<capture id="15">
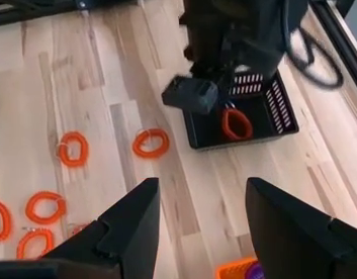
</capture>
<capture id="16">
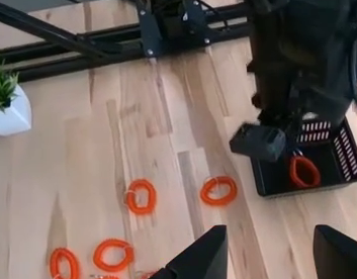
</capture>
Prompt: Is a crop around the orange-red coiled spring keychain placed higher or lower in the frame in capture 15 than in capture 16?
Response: higher

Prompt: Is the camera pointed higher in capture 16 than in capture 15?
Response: yes

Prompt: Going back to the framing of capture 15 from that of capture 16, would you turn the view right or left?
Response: right

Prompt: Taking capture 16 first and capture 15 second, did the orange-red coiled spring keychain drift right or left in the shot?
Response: left

